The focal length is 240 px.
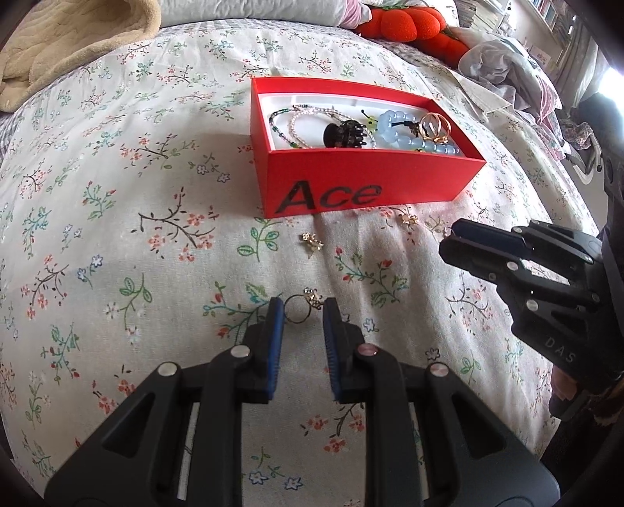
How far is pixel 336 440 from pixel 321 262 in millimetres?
105

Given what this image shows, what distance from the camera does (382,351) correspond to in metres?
0.075

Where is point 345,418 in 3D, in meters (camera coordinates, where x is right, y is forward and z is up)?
(0.023, 0.101, -0.091)

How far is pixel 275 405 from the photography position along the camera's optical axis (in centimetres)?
10.1

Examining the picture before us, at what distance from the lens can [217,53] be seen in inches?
10.23

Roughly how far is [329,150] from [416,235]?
9.3cm

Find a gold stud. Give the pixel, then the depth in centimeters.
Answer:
[312,241], 15.2 centimeters

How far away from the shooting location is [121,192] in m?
0.139

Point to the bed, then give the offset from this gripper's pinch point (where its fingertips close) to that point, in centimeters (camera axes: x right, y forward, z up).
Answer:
(117,234), offset (-11.7, -1.0, 4.2)

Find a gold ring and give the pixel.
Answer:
[435,127]

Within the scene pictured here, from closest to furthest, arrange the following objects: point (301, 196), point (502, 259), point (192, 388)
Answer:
point (192, 388)
point (502, 259)
point (301, 196)

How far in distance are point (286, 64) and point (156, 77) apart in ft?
0.669

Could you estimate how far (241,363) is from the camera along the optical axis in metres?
0.071

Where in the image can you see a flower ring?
(295, 311)

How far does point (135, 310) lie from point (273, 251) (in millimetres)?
91

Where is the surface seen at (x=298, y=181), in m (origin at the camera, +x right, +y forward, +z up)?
(-0.002, 0.129, 0.035)

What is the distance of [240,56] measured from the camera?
10.61 inches

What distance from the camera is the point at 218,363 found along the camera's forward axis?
0.069 m

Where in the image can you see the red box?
(371, 183)

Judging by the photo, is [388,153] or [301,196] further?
[301,196]

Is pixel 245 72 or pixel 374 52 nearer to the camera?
pixel 245 72

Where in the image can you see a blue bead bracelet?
(404, 139)

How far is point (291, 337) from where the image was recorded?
0.122 m
